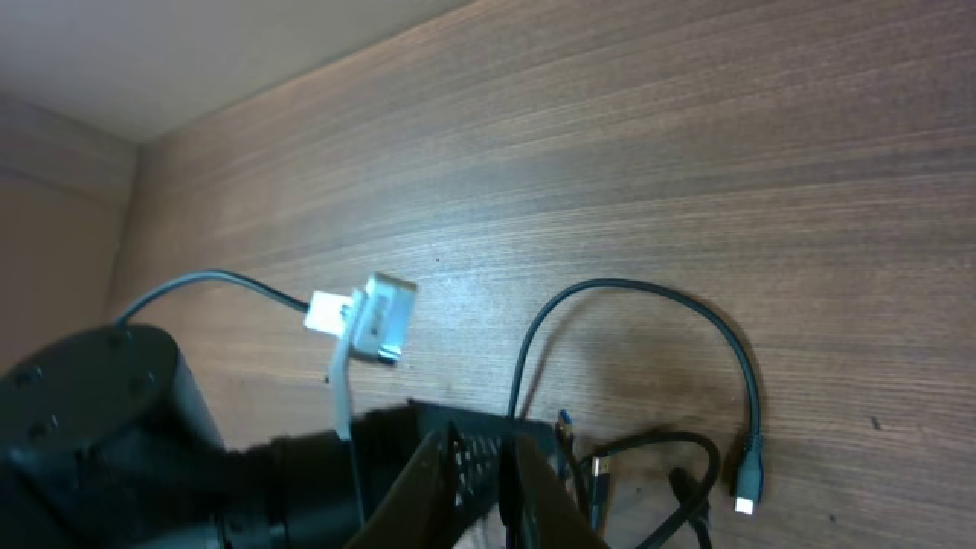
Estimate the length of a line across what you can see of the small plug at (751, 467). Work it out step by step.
Physical size ~ 4.3 cm
Endpoints: (746, 512), (755, 435)
Apparent size = sqrt((755 - 746)**2 + (512 - 435)**2) = 78 px
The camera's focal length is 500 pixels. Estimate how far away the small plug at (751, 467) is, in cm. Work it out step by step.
Depth = focal length * physical size / apparent size = 500 * 4.3 / 78 = 27.6 cm
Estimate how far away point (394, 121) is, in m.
0.517
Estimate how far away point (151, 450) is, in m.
0.165
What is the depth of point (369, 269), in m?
0.492
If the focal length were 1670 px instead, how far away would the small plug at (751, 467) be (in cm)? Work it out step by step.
Depth = focal length * physical size / apparent size = 1670 * 4.3 / 78 = 92.1 cm
